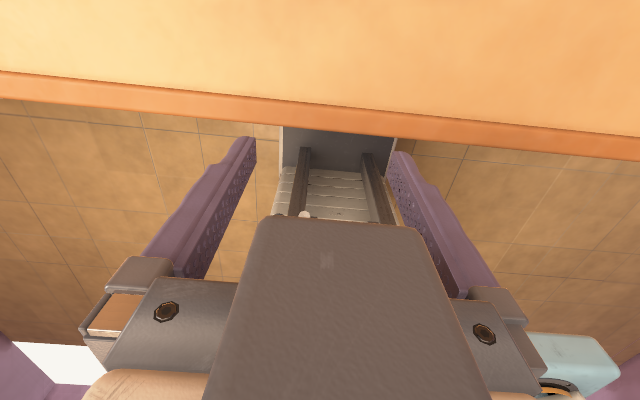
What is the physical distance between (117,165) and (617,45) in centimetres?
207.0

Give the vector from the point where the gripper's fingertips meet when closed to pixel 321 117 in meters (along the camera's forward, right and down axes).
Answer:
(0.344, 0.001, -0.128)

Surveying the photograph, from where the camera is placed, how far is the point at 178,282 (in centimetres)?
6.2

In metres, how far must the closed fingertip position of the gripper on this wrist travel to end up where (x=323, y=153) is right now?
1.175

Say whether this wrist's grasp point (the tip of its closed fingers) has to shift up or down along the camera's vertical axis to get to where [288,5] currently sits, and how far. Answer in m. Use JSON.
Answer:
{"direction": "up", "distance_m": 0.275}

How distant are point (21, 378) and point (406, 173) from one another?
476.3 centimetres

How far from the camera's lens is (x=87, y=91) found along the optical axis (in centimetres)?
49.1

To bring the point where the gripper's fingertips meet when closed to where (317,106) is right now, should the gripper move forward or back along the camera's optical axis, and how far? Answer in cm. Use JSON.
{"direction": "forward", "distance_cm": 33.6}

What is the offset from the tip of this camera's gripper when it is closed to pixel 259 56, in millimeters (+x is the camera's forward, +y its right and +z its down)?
(297, -105, -217)

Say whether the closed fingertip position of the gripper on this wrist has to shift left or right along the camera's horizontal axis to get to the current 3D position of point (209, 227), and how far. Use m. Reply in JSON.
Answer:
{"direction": "left", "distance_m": 0.041}

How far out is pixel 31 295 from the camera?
7.802 ft

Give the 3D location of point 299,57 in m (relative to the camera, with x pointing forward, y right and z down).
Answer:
(0.463, -0.035, -0.242)

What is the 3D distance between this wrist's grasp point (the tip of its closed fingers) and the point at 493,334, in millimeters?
126

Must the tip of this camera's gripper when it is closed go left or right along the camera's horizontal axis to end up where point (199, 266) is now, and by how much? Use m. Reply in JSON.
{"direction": "left", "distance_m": 0.042}

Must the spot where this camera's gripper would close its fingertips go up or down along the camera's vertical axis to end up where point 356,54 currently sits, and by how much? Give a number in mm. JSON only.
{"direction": "up", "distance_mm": 218}

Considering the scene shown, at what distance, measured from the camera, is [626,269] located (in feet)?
6.792

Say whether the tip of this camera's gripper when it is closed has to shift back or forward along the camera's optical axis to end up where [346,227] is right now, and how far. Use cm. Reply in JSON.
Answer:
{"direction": "back", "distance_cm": 11.7}

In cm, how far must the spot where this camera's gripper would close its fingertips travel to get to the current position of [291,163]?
121.0

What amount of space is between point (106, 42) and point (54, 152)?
1644mm

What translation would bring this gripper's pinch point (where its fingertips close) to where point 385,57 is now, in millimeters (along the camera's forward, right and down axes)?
(294, 109, -214)
